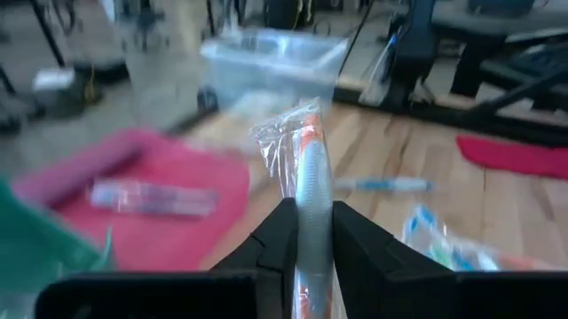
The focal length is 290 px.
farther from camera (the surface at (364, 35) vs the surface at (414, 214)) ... The surface at (364, 35)
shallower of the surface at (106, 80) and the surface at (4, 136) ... The surface at (4, 136)
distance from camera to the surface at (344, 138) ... 0.56 m
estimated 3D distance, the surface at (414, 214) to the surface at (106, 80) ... 3.40 m
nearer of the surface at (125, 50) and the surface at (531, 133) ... The surface at (531, 133)
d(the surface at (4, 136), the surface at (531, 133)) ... 3.09 m
